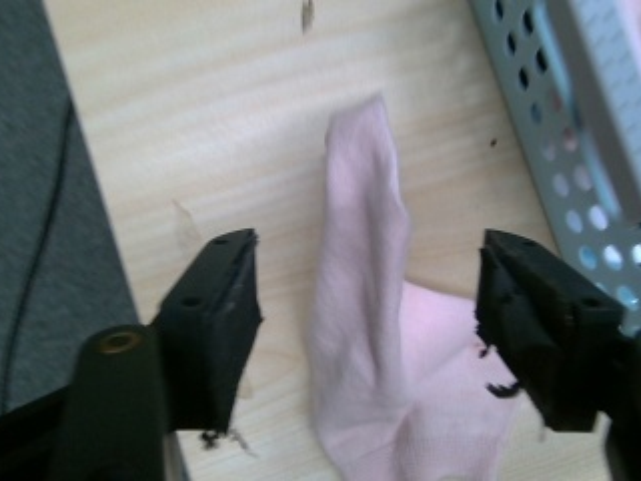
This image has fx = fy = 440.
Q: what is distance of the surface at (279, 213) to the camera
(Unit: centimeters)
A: approximately 19.2 centimeters
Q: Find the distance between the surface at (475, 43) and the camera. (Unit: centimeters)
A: approximately 19.5 centimeters
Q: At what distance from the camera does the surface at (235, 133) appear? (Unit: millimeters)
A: approximately 195 millimeters
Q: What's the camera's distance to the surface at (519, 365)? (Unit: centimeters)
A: approximately 7.9 centimeters
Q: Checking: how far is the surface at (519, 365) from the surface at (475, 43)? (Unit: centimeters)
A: approximately 16.6 centimeters
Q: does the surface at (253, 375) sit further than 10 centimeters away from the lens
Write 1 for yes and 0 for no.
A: 1
